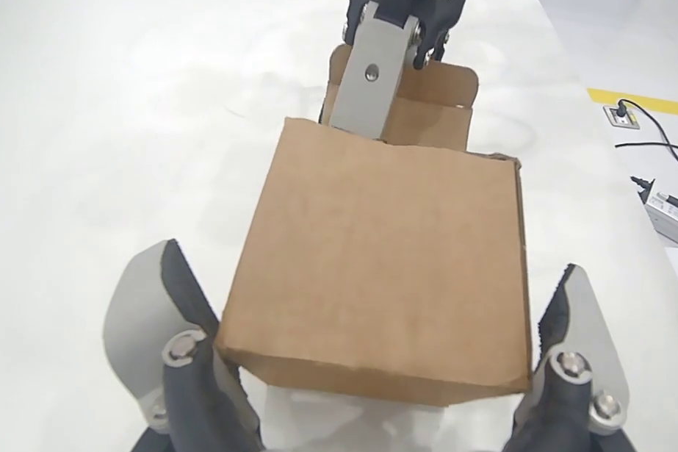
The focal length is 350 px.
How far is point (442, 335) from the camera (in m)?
0.089
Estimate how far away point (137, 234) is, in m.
0.186
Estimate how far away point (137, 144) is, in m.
0.222
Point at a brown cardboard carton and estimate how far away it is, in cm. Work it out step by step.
Location: (380, 275)
Opposite edges: (245, 244), (526, 296)
Size in the image = sqrt((526 - 245)**2 + (296 - 244)**2) = 286 px
True size ~ 8.0 cm
Depth = focal length * true size / size in the image = 350 * 8.0 / 286 = 9.8 cm
